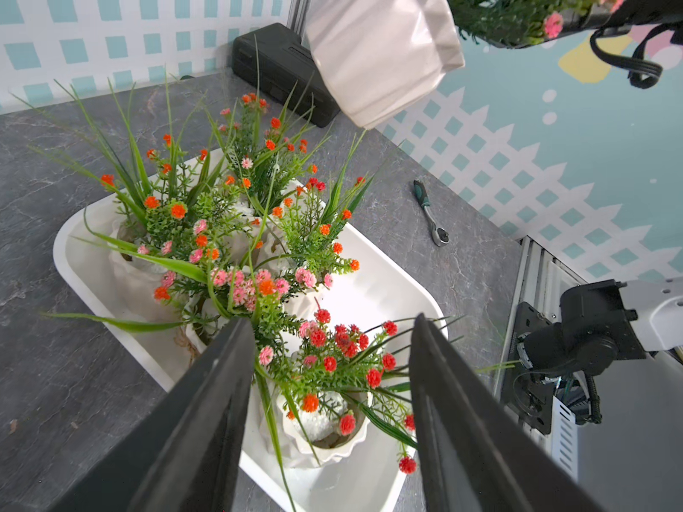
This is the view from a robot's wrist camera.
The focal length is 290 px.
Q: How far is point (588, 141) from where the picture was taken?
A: approximately 57.8cm
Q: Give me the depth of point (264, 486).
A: approximately 22.4cm
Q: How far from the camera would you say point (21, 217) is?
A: approximately 30.7cm
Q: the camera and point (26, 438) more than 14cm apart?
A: yes
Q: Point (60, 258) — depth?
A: approximately 23.1cm
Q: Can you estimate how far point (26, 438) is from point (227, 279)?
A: approximately 20.3cm
